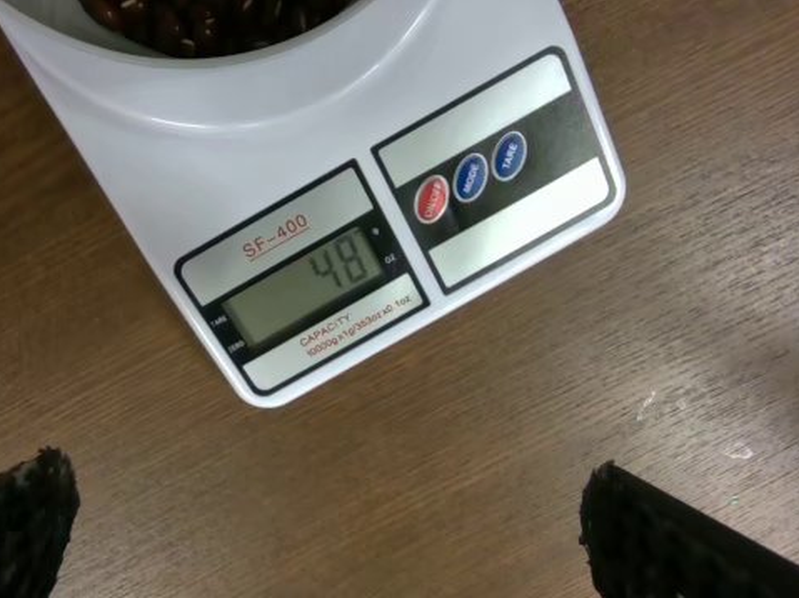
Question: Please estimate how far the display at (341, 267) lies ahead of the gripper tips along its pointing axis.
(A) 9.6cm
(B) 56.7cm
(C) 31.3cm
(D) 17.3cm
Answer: (A)

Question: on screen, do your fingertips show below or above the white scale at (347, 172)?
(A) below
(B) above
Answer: (A)

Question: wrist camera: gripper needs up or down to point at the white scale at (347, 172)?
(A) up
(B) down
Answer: (A)

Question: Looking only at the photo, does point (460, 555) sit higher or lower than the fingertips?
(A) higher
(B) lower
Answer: (B)

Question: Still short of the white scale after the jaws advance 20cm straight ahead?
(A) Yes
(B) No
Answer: (B)

